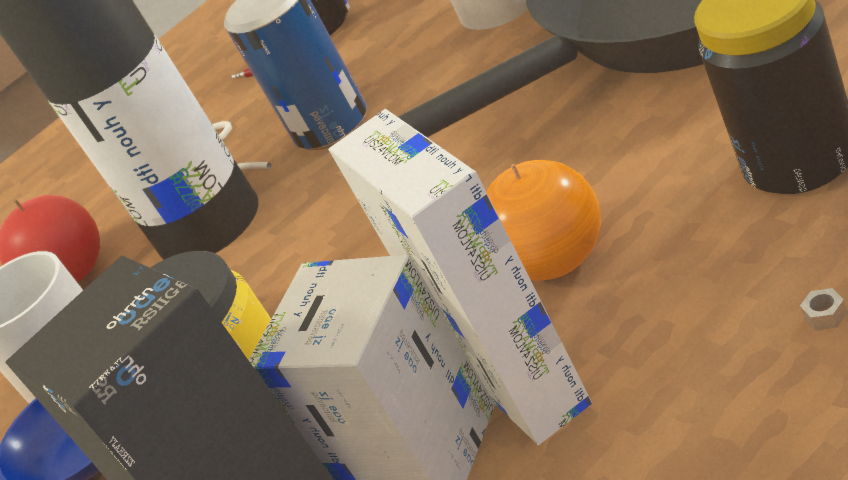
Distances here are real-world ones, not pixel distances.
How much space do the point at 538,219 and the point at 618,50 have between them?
195 millimetres

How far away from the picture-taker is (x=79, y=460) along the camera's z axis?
854 mm

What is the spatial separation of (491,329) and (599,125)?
0.287 meters

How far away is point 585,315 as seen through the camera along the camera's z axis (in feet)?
2.508

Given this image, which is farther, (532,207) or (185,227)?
(185,227)

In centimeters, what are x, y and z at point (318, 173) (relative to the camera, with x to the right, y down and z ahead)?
(-8.1, -5.1, 100.7)

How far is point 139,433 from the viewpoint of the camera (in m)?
0.592

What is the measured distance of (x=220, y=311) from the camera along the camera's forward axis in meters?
0.737

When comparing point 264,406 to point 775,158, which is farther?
point 775,158

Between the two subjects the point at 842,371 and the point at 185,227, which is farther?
the point at 185,227

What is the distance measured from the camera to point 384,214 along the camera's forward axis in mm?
664

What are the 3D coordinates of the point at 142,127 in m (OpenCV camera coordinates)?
(-0.196, -0.078, 0.916)

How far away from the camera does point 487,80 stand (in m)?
0.896

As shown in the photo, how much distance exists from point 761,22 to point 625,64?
22.3 centimetres

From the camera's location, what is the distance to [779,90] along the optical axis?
715 millimetres

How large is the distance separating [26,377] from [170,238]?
37.5cm

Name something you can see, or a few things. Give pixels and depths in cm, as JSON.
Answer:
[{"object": "can", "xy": [297, 69], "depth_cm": 98.3}]

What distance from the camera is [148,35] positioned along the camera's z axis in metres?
0.915
